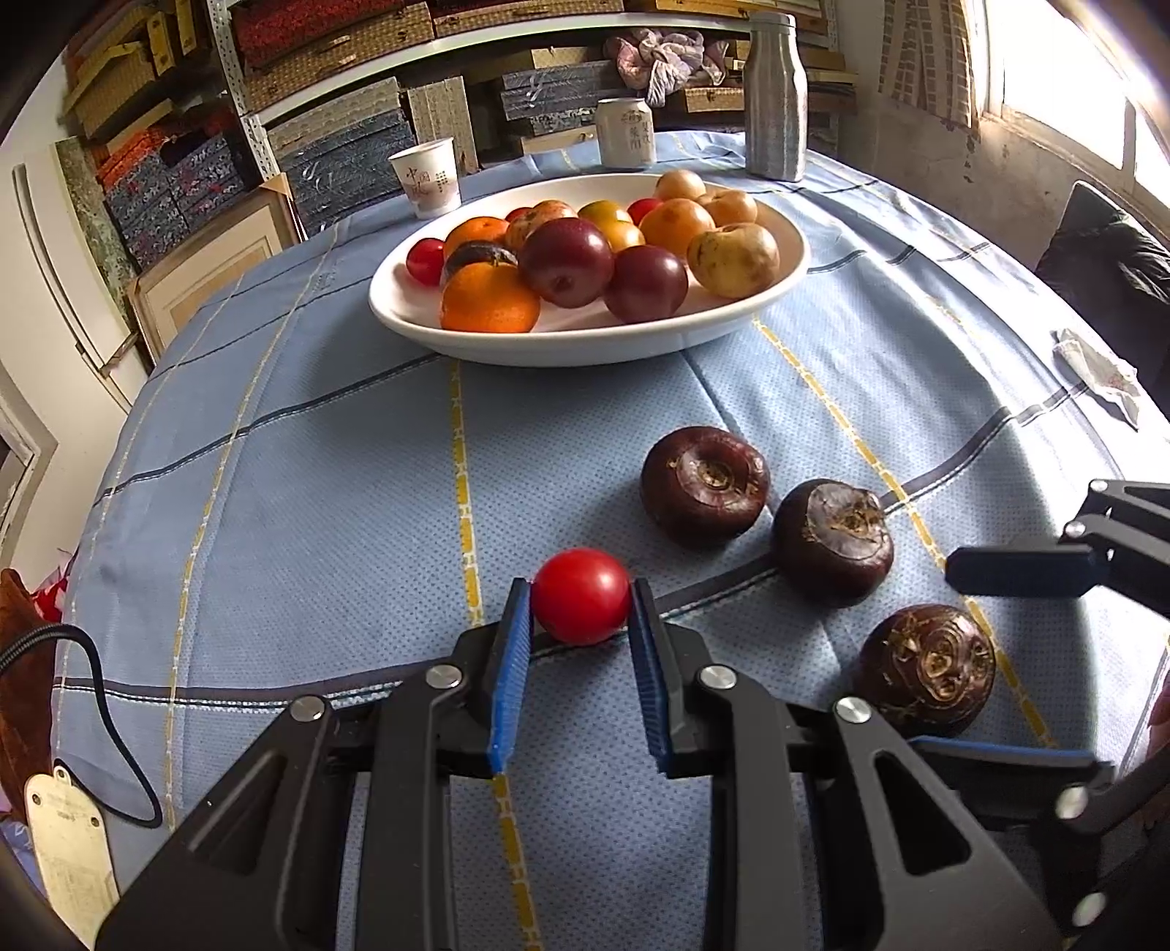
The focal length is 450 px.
[INFO] distance the paper cup at [426, 176] to the drink can at [626, 134] (inches): 8.7
[INFO] width (the small red tomato at [580, 595]) (inches): 1.0
[INFO] more distant: the drink can at [626, 134] or the small red tomato at [580, 595]: drink can
[INFO] farther from lens, the paper cup at [426, 176] or the white bowl at [586, 344]: paper cup
[INFO] estimated 3D distance, the small red tomato at [580, 595] to the white bowl at [586, 344] (inches): 3.6
